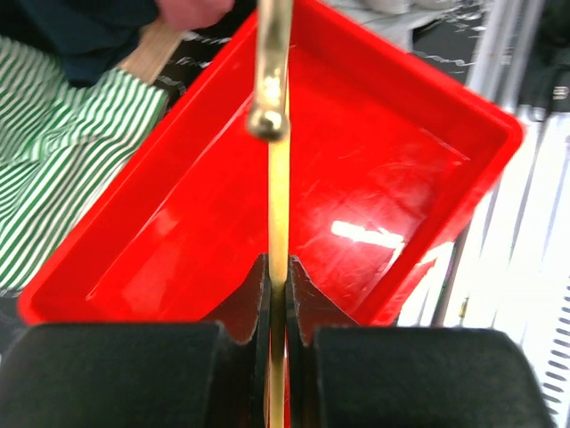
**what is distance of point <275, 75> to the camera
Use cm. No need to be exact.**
It's roughly 8 centimeters from the lens.

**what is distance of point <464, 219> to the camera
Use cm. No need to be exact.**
It's roughly 30 centimeters from the lens.

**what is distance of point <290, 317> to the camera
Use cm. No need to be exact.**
It's roughly 8 centimeters from the lens.

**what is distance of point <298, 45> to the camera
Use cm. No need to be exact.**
It's roughly 42 centimeters from the lens.

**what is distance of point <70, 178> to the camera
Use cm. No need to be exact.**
It's roughly 40 centimeters from the lens.

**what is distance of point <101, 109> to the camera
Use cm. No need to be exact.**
It's roughly 39 centimeters from the lens.

